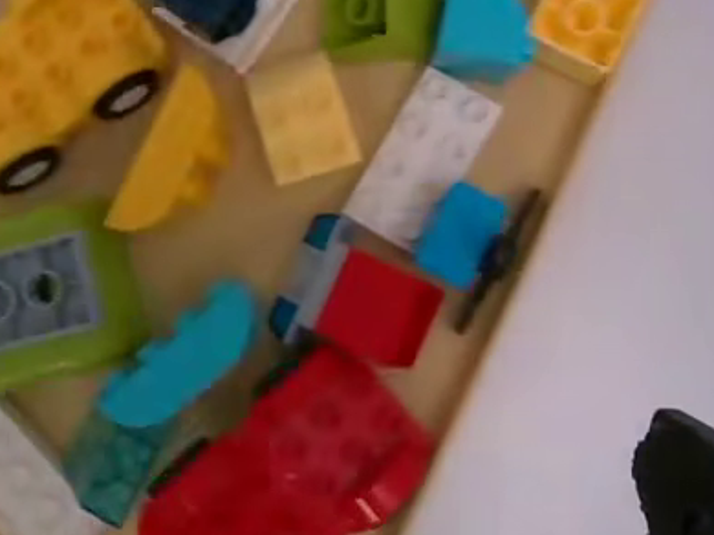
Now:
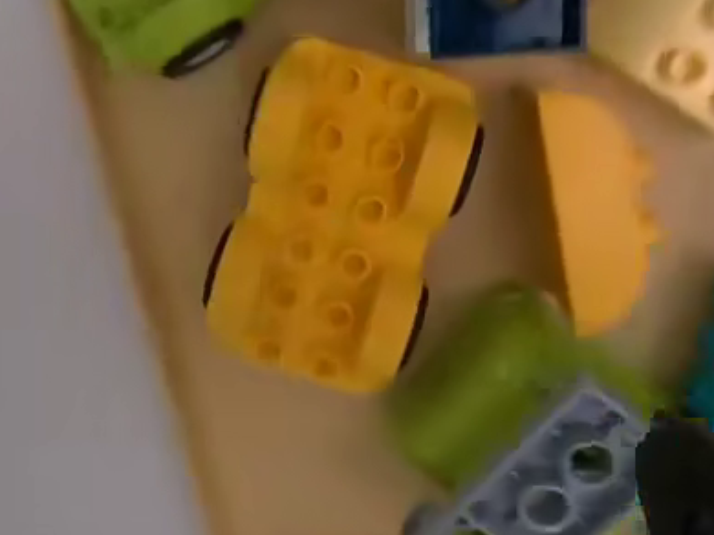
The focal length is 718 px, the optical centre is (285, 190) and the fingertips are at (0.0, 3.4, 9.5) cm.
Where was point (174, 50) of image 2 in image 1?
out of view
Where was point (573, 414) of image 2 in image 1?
[55, 250]
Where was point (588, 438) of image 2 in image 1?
[52, 269]
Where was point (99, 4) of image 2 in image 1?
out of view
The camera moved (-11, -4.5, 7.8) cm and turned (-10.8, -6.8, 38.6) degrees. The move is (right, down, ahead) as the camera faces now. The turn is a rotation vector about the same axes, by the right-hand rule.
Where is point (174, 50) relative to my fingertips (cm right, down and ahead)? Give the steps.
Match in image 1: out of view, so can't triangulate
Depth ≈ 20.5 cm
Right of the camera = (x - centre x) · depth / focal length = (174 - 285) · 20.5 / 718 = -3.2 cm
Down from the camera = (y - centre y) · depth / focal length = (50 - 190) · 20.5 / 718 = -4.0 cm
Offset = (right, down, depth) - fingertips = (-3.2, -4.0, 20.5) - (0.0, 3.4, 9.5) = (-3.2, -7.4, 11.0) cm
Would closing now pinch that exact spot? no
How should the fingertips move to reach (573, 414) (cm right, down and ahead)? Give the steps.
Match in image 1: (55, 250)
Lens distortion: small
With the camera's turn undone = (55, 250) rotated by (10.8, 6.8, -38.6) degrees = (183, 223)
Disparity in x = 183 - 573 = -390 px
Pixels from centre = 183 - 285 = -102 px
Depth = (focal length · move right - pixels from centre · move ahead) / disparity = (718 · (-11) - (-102) · 7.8) / (-390) = (-7898 - (-795.6)) / (-390) = -7102.4 / (-390) = 18.2 cm
Right of the camera = (x - centre x) · depth / focal length = (573 - 285) · 18.2 / 718 = 7.3 cm
Down from the camera = (y - centre y) · depth / focal length = (414 - 190) · 18.2 / 718 = 5.7 cm
Offset = (right, down, depth) - fingertips = (7.3, 5.7, 18.2) - (0.0, 3.4, 9.5) = (7.3, 2.3, 8.7) cm
Would closing now pinch that exact spot? no
